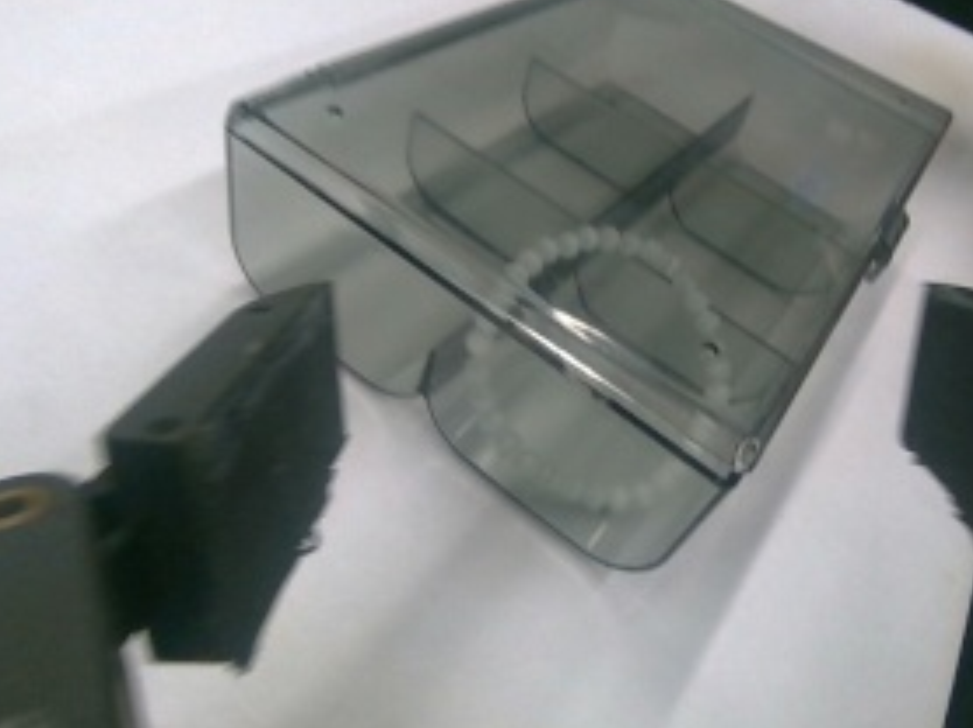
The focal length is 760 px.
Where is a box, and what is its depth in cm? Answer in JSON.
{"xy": [586, 183], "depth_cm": 25.2}
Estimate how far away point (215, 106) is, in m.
0.230
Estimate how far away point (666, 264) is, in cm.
18.7
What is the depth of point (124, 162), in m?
0.203
